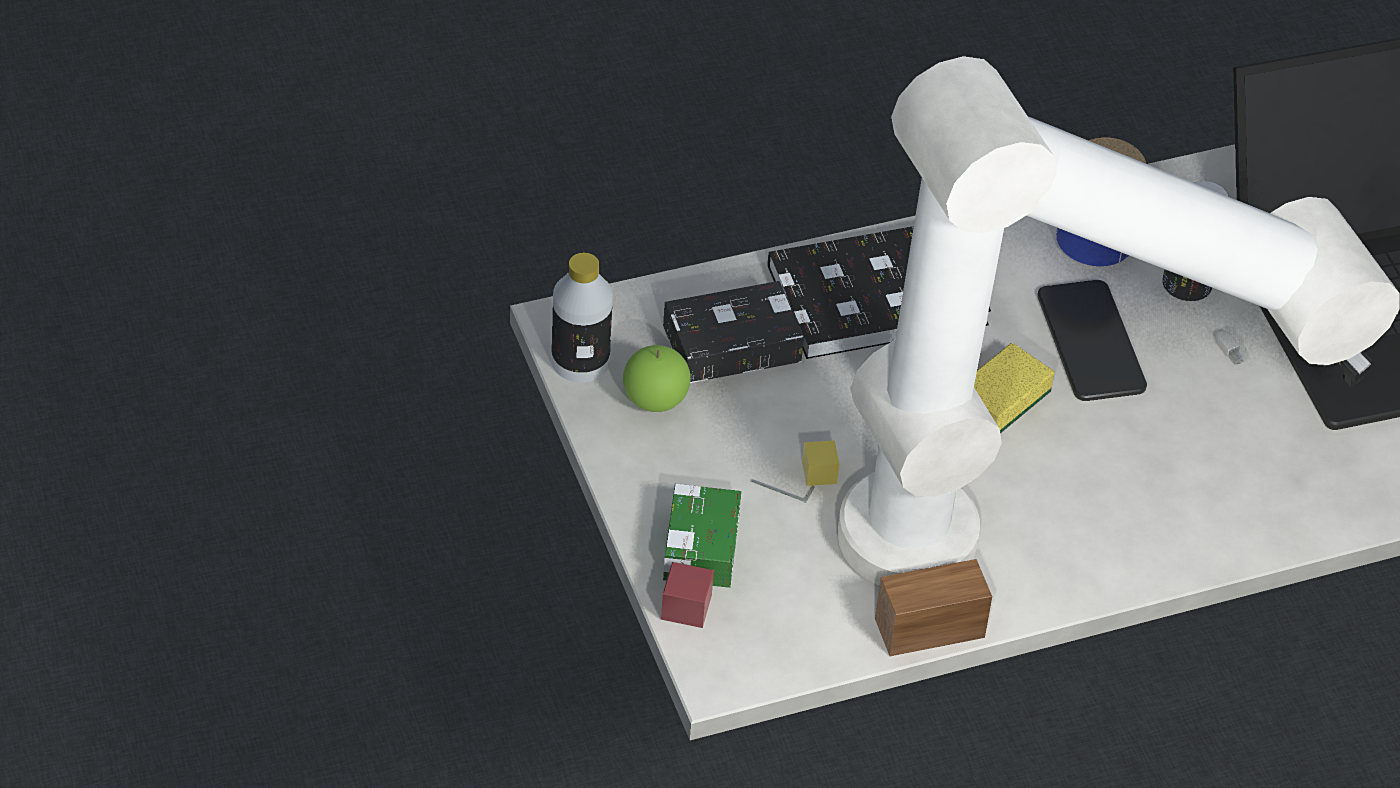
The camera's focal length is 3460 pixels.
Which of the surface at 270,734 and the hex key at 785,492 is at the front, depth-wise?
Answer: The hex key at 785,492.
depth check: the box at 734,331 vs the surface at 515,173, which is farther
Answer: The surface at 515,173.
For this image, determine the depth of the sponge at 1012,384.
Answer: 3.52 m.
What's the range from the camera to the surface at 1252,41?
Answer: 5.22 m.
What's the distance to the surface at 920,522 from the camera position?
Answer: 3.33 m.
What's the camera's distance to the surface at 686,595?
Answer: 3.30 m.
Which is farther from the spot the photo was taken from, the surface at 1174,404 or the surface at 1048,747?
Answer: The surface at 1048,747.
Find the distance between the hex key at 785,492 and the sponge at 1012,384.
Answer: 0.27 m.
